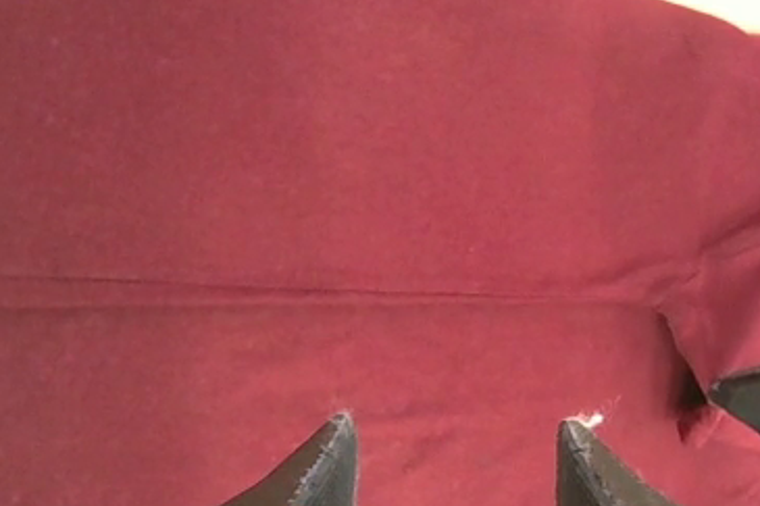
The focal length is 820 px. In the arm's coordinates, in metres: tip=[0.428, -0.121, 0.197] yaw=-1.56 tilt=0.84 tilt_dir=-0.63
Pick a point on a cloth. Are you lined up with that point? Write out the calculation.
Cloth: pixel (188, 155)
Going straight down, the gripper lands at: (180, 287)
Offset right in the picture ≈ 0.006 m
Offset up in the picture ≈ 0.048 m
Picture right, in the arm's axes = (cos(yaw), sin(yaw)) = (cos(-1.56), sin(-1.56)) = (0.011, -1.000)
Picture up, in the arm's axes = (-sin(yaw), cos(yaw)) = (1.000, 0.011)
Move = offset right × picture right + offset up × picture up = 0.006 × (0.011, -1.000) + 0.048 × (1.000, 0.011) = (0.048, -0.005) m
Target = tip + move = (0.428, -0.121) + (0.048, -0.005) = (0.476, -0.126) m
Length of the move = √(0.048² + (-0.005)²) = 0.048 m
Lined up (within 0.02 m)? 0.048 ≥ 0.02, so no
